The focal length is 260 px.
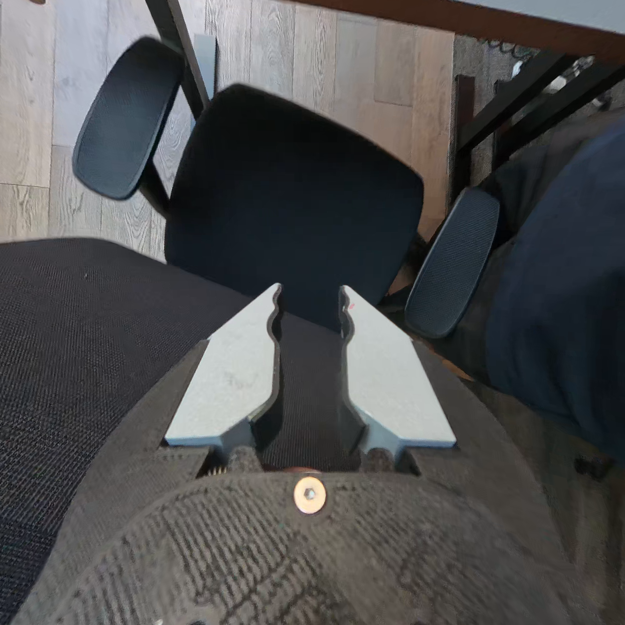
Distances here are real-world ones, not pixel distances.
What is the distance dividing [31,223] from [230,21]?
3.416ft

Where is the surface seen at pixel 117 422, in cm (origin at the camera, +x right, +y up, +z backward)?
(-10.0, -5.6, -13.4)

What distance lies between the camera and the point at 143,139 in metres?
0.371

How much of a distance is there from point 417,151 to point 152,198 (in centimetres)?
105.1

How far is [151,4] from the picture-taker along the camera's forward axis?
1.941 ft

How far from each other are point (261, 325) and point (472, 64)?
1633 mm

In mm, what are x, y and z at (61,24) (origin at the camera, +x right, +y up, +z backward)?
(-882, 1011, -920)

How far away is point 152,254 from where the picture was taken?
96.5cm

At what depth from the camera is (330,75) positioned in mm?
1043

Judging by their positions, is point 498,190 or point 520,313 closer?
point 520,313

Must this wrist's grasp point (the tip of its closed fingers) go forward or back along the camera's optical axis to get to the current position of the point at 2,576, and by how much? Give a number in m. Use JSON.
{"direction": "back", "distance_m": 0.064}

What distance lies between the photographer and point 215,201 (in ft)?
1.754

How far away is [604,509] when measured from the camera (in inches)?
47.55

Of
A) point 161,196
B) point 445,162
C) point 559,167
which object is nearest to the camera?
point 559,167

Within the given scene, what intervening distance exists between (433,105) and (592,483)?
182.7cm

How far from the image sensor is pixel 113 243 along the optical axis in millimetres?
265

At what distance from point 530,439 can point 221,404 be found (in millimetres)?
1577

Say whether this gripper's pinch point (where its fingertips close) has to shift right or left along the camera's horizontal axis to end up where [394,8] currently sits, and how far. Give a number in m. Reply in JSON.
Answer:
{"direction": "right", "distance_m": 0.095}

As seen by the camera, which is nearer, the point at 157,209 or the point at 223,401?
the point at 223,401

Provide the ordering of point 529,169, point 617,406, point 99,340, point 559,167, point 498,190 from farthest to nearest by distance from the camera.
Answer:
point 498,190 > point 529,169 > point 559,167 > point 617,406 > point 99,340

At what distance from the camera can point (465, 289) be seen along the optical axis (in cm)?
43.1

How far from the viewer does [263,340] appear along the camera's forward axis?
0.307 ft

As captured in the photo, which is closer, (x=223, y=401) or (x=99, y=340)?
(x=223, y=401)

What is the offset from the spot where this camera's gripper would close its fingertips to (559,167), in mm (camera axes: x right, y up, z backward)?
(323, 175, -191)

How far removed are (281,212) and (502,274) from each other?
409mm

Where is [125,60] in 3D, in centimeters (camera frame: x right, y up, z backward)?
(-25.8, 34.8, -36.2)

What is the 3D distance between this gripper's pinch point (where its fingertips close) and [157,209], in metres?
0.550
